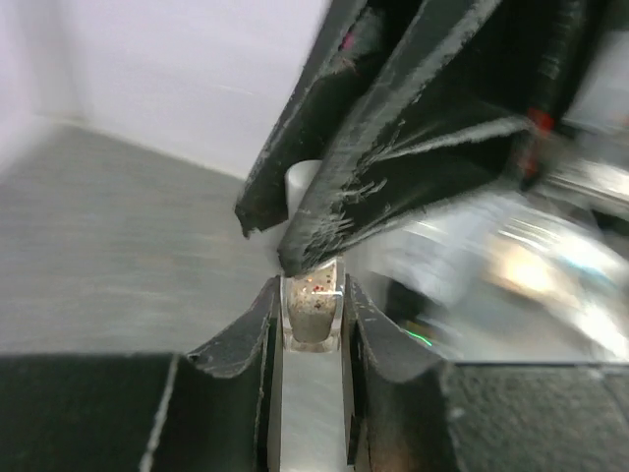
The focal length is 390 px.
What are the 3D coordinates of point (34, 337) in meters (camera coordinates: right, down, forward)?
(-0.384, 0.135, 0.512)

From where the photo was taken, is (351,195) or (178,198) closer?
(351,195)

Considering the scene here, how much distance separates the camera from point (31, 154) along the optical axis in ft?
2.37

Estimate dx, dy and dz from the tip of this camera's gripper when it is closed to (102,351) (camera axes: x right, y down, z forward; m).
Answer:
(-0.298, 0.139, 0.376)

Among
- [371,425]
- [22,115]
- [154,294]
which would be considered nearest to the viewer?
[371,425]

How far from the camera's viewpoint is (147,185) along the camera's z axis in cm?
75.2

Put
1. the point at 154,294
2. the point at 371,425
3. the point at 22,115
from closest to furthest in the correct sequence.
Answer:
the point at 371,425
the point at 154,294
the point at 22,115

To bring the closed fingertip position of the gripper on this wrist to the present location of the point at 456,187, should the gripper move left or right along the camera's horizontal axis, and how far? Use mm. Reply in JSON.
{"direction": "right", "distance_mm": 46}

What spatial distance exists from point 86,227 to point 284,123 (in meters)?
0.67

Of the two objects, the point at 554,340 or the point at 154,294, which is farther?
the point at 554,340

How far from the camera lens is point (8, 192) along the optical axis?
0.65 metres

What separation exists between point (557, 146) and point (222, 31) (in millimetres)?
702

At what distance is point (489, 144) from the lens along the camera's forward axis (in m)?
0.12

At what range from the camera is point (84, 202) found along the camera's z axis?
2.236 ft

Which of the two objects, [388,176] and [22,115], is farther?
[22,115]

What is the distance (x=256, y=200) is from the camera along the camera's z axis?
11.3cm

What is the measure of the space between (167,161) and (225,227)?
214 mm

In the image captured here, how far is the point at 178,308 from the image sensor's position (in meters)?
0.60

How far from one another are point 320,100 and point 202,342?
0.54m

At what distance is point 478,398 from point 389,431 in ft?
0.10

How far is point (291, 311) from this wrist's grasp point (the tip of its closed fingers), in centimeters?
2.7

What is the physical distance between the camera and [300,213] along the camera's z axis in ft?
0.34

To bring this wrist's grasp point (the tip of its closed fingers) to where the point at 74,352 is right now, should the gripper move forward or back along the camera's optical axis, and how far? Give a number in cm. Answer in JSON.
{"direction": "forward", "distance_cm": 36.5}

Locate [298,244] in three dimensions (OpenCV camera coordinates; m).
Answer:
(-0.006, 0.002, 0.106)

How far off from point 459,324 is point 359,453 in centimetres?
68.2

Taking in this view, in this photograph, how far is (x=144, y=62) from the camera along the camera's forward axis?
75.3cm

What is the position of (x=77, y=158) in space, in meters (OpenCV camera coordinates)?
(-0.476, -0.153, 0.746)
